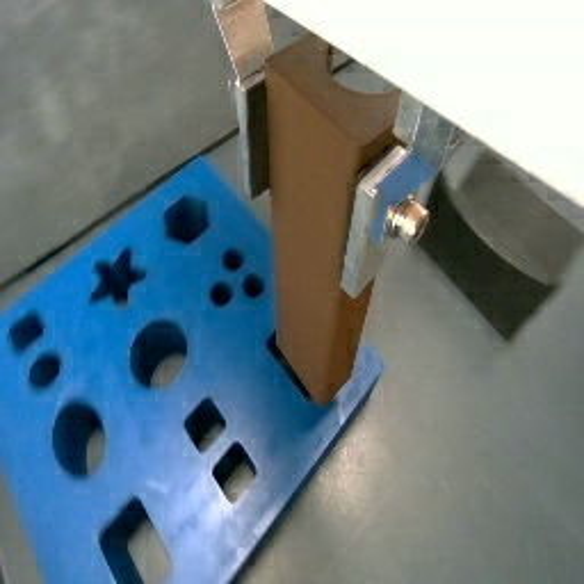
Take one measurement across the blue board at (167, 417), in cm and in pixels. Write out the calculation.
Actual size ≈ 22.9 cm
Opposite edges: (46, 280), (266, 530)
Size in pixels = √((266 - 46)² + (530 - 280)²) = 333 px
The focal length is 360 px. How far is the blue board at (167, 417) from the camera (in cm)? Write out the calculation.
Depth = focal length · actual size / size in pixels = 360 · 22.9 / 333 = 24.8 cm
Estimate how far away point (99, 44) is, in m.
0.351
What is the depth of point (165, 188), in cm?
33.1
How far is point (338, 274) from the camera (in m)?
0.148
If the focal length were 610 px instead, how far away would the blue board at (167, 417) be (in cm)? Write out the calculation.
Depth = focal length · actual size / size in pixels = 610 · 22.9 / 333 = 41.9 cm
